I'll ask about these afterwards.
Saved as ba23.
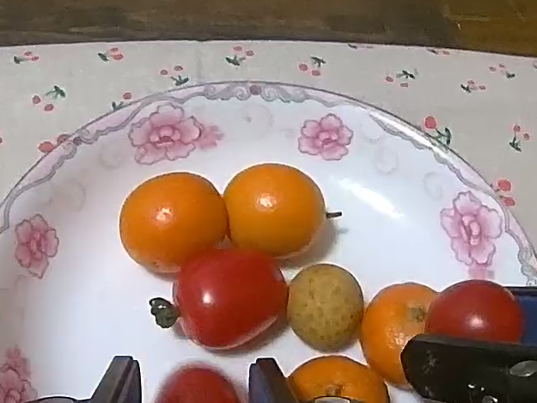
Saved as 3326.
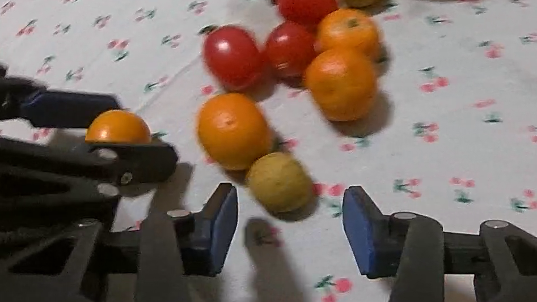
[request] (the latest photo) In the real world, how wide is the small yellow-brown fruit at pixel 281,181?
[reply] 24 millimeters
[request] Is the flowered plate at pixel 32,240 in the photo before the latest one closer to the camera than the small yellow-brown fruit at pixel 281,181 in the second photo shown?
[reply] no
